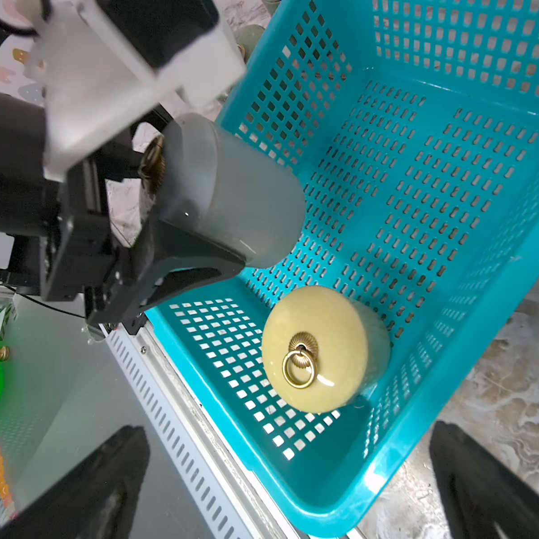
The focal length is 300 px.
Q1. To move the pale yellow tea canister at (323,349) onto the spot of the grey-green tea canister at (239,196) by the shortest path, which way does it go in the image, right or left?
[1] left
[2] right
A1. 1

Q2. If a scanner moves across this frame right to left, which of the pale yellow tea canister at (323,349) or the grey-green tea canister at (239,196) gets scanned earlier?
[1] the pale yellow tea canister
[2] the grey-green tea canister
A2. 1

